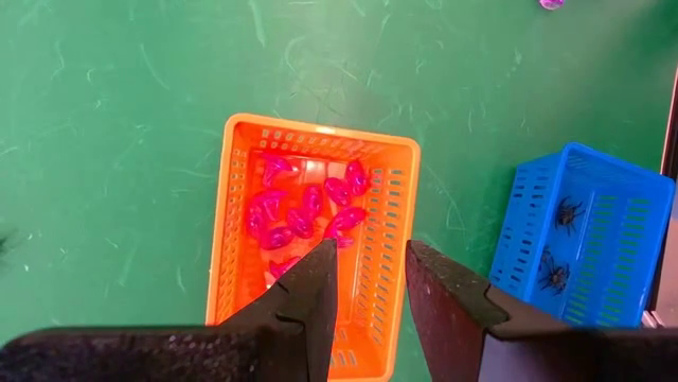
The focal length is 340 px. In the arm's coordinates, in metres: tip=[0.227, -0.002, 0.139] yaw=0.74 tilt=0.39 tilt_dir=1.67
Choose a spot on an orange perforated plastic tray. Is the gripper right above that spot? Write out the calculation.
Orange perforated plastic tray: pixel (323, 146)
Going straight down, the gripper lands at: (309, 214)
Offset right in the picture ≈ 0.005 m
Offset up in the picture ≈ 0.046 m
Picture right, in the arm's axes = (cos(yaw), sin(yaw)) = (cos(0.74), sin(0.74)) = (0.738, 0.674)
Picture up, in the arm's axes = (-sin(yaw), cos(yaw)) = (-0.674, 0.738)
Move = offset right × picture right + offset up × picture up = 0.005 × (0.738, 0.674) + 0.046 × (-0.674, 0.738) = (-0.027, 0.037) m
New position = tip + move = (0.227, -0.002) + (-0.027, 0.037) = (0.200, 0.035) m
Distance to move = √((-0.027)² + 0.037²) = 0.046 m
Lined up (within 0.02 m)? 0.046 ≥ 0.02, so no
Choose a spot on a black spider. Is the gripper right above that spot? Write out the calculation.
Black spider: pixel (566, 213)
Going straight down, the gripper lands at: (309, 214)
Offset right in the picture ≈ 0.230 m
Offset up in the picture ≈ -0.007 m
Picture right, in the arm's axes = (cos(yaw), sin(yaw)) = (cos(0.74), sin(0.74)) = (0.738, 0.674)
Picture up, in the arm's axes = (-sin(yaw), cos(yaw)) = (-0.674, 0.738)
Move = offset right × picture right + offset up × picture up = 0.230 × (0.738, 0.674) + (-0.007) × (-0.674, 0.738) = (0.174, 0.150) m
New position = tip + move = (0.227, -0.002) + (0.174, 0.150) = (0.401, 0.148) m
Distance to move = √(0.174² + 0.150²) = 0.230 m
Lined up (within 0.02 m)? 0.230 ≥ 0.02, so no
